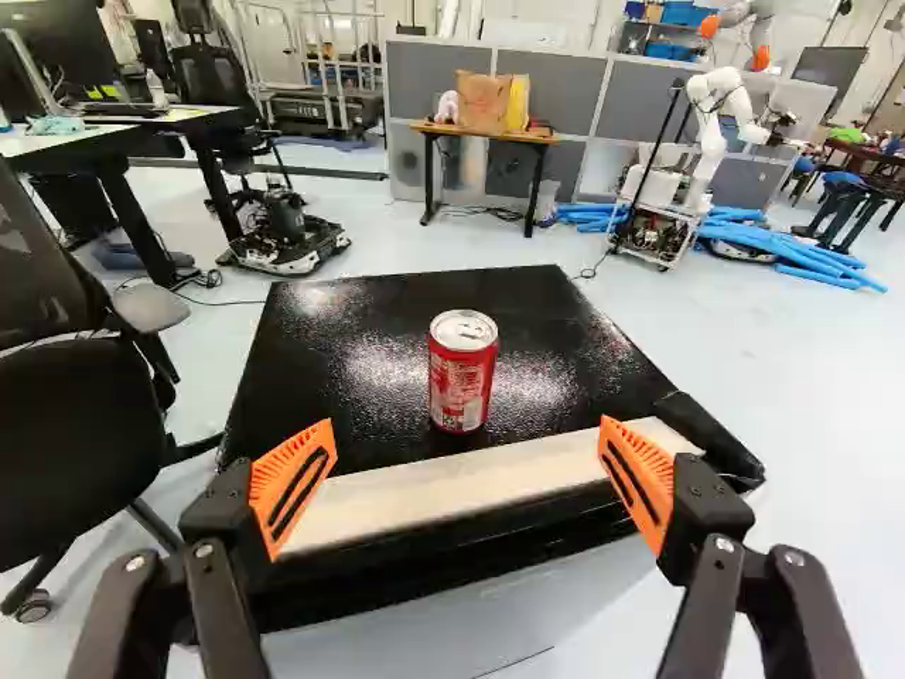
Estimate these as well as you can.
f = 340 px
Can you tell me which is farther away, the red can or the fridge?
That's the fridge.

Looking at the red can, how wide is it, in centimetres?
Around 5.2 cm across.

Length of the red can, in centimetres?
About 11.0 cm, I think.

